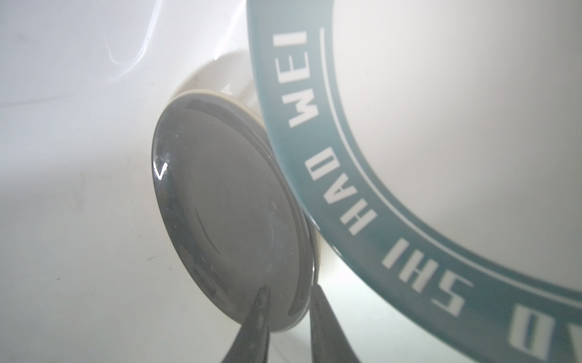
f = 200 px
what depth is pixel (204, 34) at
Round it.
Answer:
Seen from the camera, pixel (204, 34) lies at a depth of 4 inches.
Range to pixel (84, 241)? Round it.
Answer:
Pixel (84, 241) has a depth from the camera of 6 inches.
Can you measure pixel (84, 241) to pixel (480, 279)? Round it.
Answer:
The straight-line distance between pixel (84, 241) and pixel (480, 279) is 9 inches.
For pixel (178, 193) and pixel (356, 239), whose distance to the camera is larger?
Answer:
Of the pair pixel (178, 193) and pixel (356, 239), the one farther out is pixel (178, 193).
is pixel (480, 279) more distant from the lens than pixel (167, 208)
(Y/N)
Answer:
N
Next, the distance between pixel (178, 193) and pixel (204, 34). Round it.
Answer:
The Euclidean distance from pixel (178, 193) to pixel (204, 34) measures 4 inches.
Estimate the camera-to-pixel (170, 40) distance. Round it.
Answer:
Pixel (170, 40) appears at a camera distance of 4 inches.
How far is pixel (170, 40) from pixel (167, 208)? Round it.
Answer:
Between pixel (170, 40) and pixel (167, 208), the distance is 5 inches.
